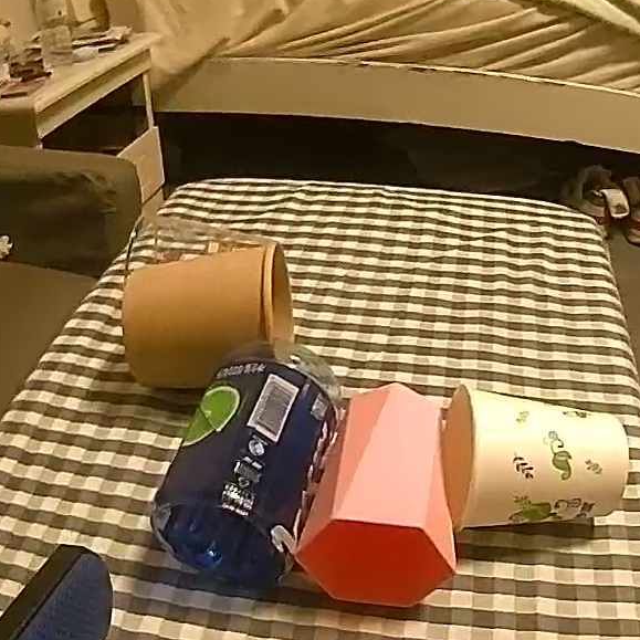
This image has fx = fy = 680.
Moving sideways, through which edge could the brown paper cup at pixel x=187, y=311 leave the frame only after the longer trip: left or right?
Right.

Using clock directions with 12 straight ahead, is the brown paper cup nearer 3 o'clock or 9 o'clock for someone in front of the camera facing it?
3 o'clock.

